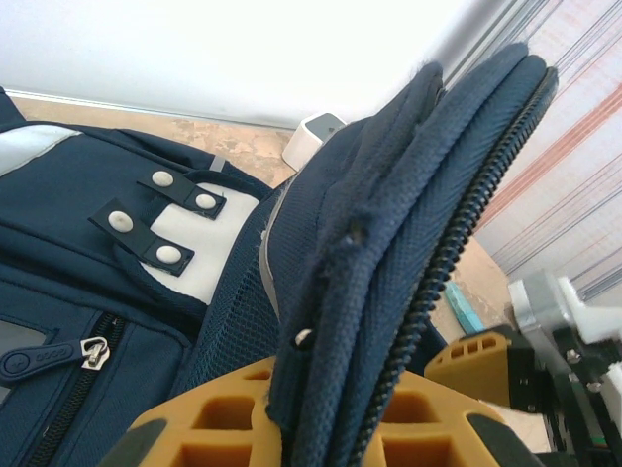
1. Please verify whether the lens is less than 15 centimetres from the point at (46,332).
no
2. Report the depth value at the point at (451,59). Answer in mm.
802 millimetres
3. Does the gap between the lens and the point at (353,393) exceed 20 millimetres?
yes
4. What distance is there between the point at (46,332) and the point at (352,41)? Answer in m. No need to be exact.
0.60 metres
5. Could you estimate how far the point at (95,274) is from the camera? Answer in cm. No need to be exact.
23 centimetres
